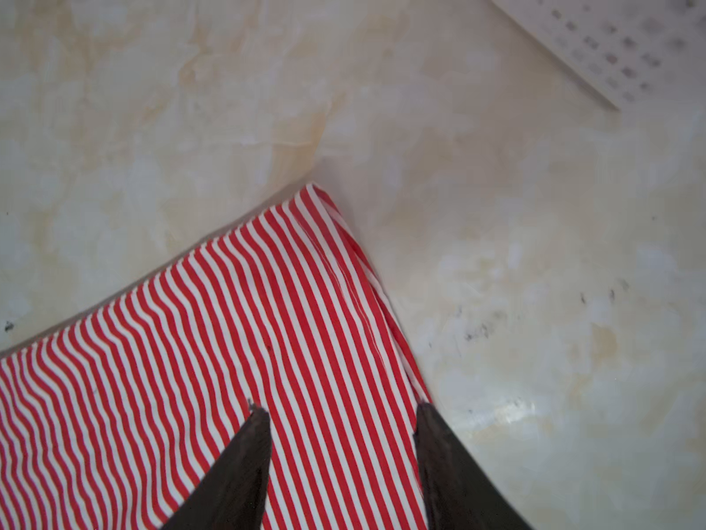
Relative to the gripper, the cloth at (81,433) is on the left.
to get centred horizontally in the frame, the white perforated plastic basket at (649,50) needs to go left.
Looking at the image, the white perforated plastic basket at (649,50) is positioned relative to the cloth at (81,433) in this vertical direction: up.
